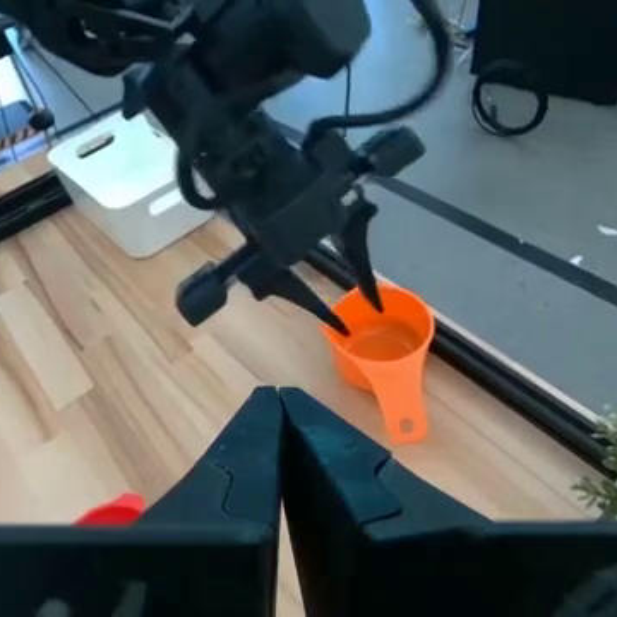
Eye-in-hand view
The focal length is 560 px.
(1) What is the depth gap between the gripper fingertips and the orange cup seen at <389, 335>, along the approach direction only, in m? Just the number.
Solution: 0.338
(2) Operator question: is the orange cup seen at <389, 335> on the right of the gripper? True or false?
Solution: True
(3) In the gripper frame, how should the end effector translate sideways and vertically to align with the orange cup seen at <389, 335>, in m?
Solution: right: 0.125, down: 0.127
